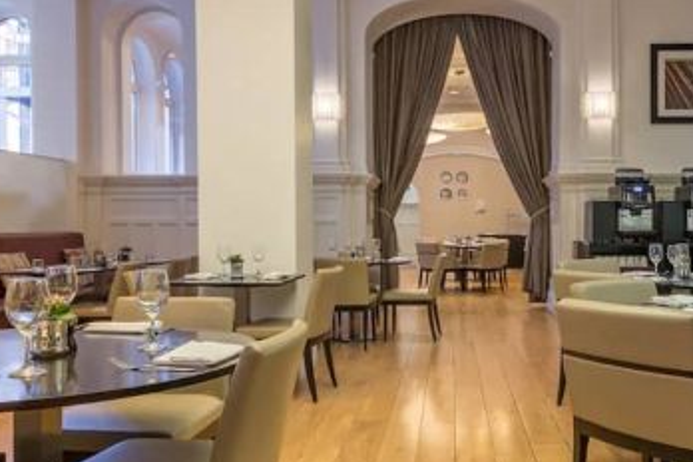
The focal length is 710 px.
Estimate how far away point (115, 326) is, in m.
2.332
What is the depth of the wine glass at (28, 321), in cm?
181.2
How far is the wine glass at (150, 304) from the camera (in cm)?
210.2
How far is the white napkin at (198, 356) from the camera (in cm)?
185.4
